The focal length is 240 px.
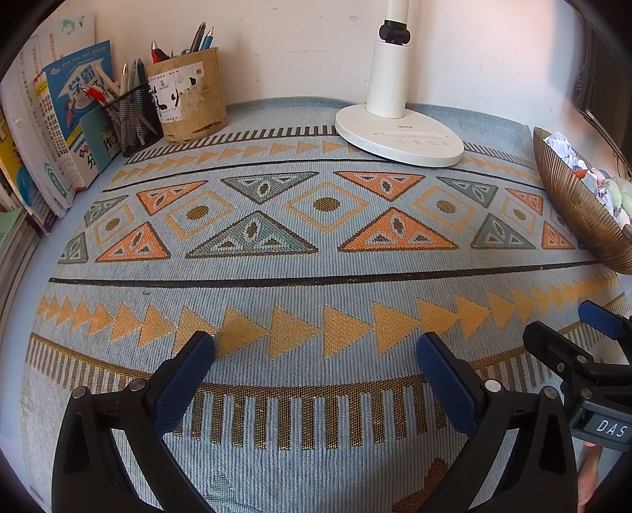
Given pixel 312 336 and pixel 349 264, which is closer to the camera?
pixel 312 336

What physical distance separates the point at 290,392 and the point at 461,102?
0.454 metres

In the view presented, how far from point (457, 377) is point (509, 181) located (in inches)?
11.01

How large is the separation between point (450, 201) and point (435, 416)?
0.554 feet

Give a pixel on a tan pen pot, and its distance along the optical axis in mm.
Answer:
[190, 99], 210 mm

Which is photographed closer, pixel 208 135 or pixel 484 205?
pixel 484 205

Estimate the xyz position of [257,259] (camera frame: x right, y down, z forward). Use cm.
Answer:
(-3.4, -0.3, 14.5)

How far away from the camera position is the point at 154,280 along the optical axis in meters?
0.136

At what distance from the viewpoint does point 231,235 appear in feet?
0.516

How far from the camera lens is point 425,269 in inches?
5.53

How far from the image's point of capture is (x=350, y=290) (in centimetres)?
13.3

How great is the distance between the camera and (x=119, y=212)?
0.181 metres

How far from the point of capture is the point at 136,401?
53 mm

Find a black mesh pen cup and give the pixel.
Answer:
(132, 118)

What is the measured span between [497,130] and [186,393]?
52.4 cm

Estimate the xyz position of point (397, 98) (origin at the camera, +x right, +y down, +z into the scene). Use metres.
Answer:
(0.101, -0.199, 0.231)

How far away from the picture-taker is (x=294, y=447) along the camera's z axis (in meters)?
0.085

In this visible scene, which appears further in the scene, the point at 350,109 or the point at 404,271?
the point at 350,109

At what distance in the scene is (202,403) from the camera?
9.5 centimetres
